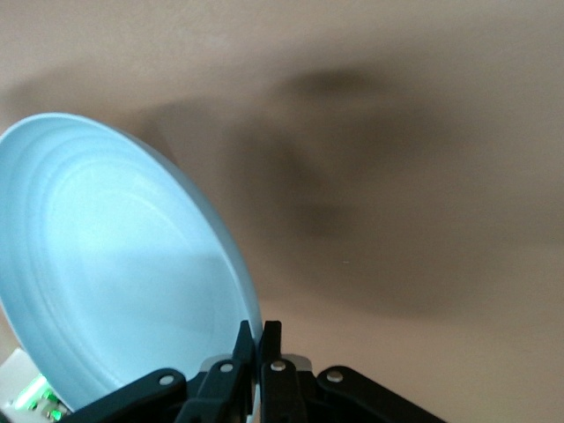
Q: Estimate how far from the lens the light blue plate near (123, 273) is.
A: 21.3 cm
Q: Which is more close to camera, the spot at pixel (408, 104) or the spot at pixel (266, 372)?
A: The spot at pixel (266, 372)
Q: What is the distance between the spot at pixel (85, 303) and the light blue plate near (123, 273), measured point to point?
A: 4.6 cm
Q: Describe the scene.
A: A black gripper is at the bottom of the view, with a round, light blue plate tilted up beside it on the left. Behind them is a plain beige surface with soft, dark shadows across it. A bright green light glows on something white in the lower left corner.
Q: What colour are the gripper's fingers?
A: The gripper's fingers are black.
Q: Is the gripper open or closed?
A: The gripper is closed or very nearly so, with its fingertips close together at the plate's edge.
